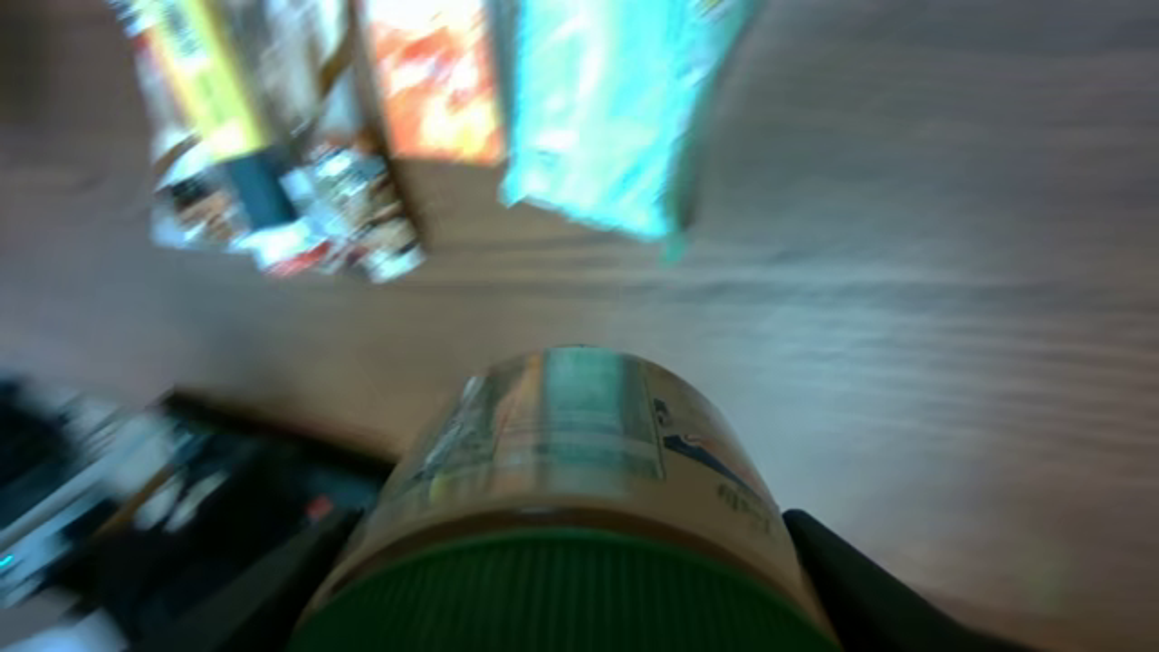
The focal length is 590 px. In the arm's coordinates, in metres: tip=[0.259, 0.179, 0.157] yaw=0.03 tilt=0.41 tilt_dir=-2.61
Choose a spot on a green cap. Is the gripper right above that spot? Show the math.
Green cap: pixel (576, 589)
Spot straight below the gripper: (734, 177)
Offset right in the picture ≈ 0.010 m, after correcting for the viewing angle (in raw pixels, the point is left of the landing spot)
Offset up in the picture ≈ 0.029 m, after correcting for the viewing angle (in raw pixels, the point is below the landing spot)
Picture right, in the arm's axes = (cos(yaw), sin(yaw)) = (cos(0.03), sin(0.03)) = (1.000, 0.030)
Picture up, in the arm's axes = (-sin(yaw), cos(yaw)) = (-0.030, 1.000)
Move = offset right · picture right + offset up · picture up = 0.010 · (1.000, 0.030) + 0.029 · (-0.030, 1.000) = (0.009, 0.029) m
Target = tip + move = (0.259, 0.179) + (0.009, 0.029) = (0.268, 0.208) m
Length of the move = √(0.009² + 0.029²) = 0.030 m
Lined up (within 0.02 m)? 0.030 ≥ 0.02, so no
